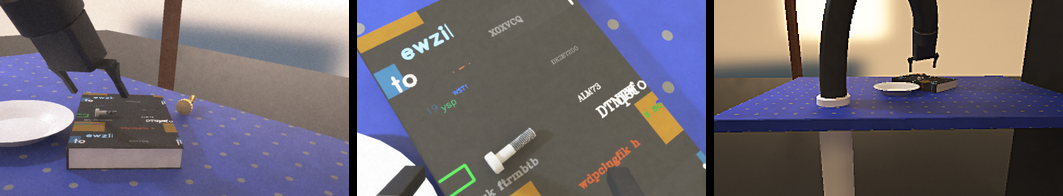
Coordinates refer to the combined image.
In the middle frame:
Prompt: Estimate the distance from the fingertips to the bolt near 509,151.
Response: About 1.2 inches

